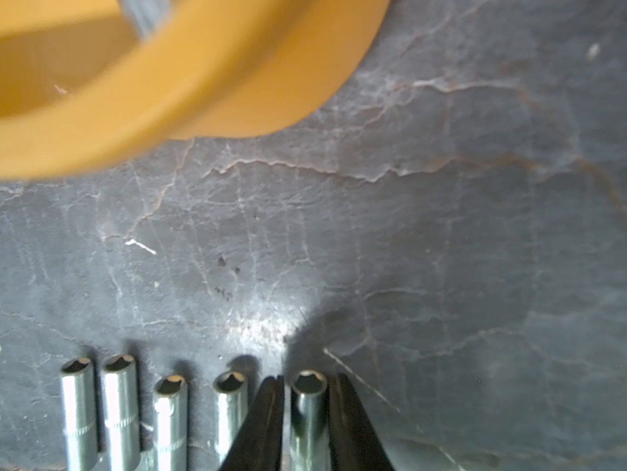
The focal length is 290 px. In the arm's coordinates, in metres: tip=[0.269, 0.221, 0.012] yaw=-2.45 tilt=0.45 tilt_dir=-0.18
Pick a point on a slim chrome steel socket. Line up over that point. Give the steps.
Slim chrome steel socket: at (308, 425)
Going straight down, the gripper lands at: (307, 390)
Gap right in the image ≈ 0.004 m
Gap up in the image ≈ 0.000 m
Image right, in the arm's axes = (cos(yaw), sin(yaw)) = (cos(-2.45), sin(-2.45)) = (-0.770, -0.638)
Image up, in the arm's axes = (-sin(yaw), cos(yaw)) = (0.638, -0.770)
Move = gap right · image right + gap up · image up = 0.004 · (-0.770, -0.638) + 0.000 · (0.638, -0.770) = (-0.003, -0.003) m
New position = tip + move = (0.269, 0.221) + (-0.003, -0.003) = (0.266, 0.218) m
Distance to move = √((-0.003)² + (-0.003)²) = 0.004 m
Lined up to begin with (within 0.02 m)? 0.004 < 0.02, so yes
